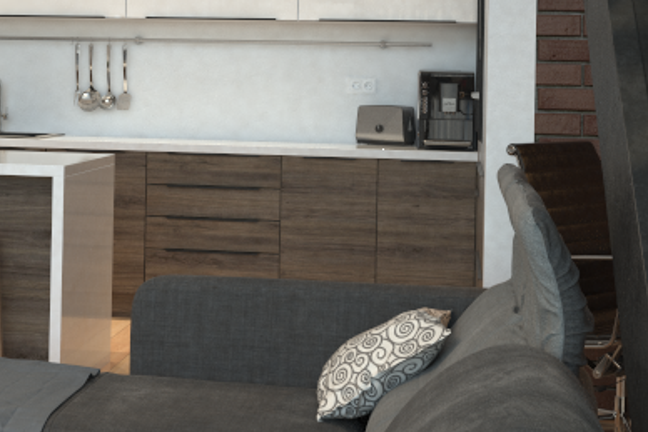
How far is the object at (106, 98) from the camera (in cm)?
769.8
